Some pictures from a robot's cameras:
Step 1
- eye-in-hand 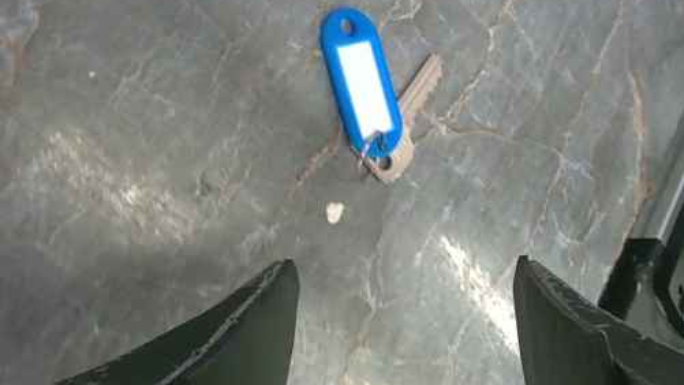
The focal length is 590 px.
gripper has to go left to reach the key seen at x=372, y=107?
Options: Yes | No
Yes
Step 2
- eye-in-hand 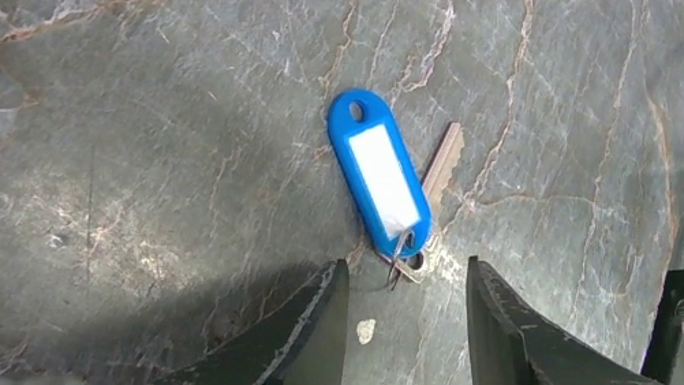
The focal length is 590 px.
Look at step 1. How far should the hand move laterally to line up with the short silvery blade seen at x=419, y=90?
right 0.004 m
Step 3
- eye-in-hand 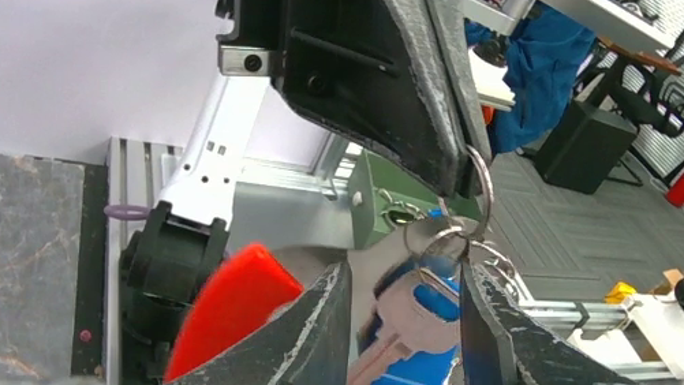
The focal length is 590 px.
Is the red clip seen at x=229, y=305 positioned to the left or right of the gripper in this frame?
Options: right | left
left
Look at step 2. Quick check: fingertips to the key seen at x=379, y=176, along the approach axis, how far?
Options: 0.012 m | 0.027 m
0.027 m
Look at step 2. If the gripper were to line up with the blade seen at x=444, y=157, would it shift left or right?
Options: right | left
right
